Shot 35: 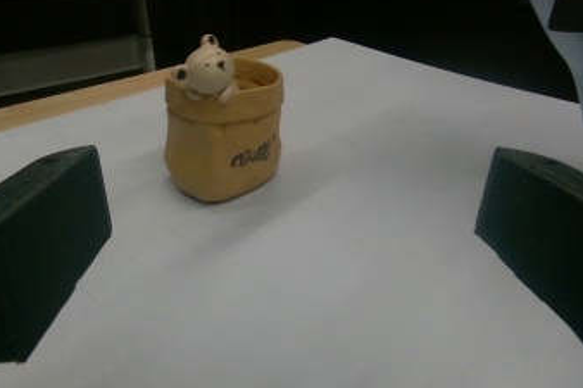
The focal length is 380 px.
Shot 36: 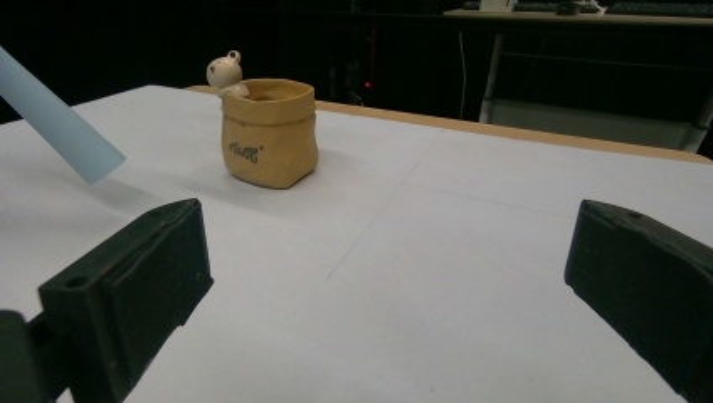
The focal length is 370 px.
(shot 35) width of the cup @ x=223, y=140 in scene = 3 inches.
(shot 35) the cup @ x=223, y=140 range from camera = 9 inches.
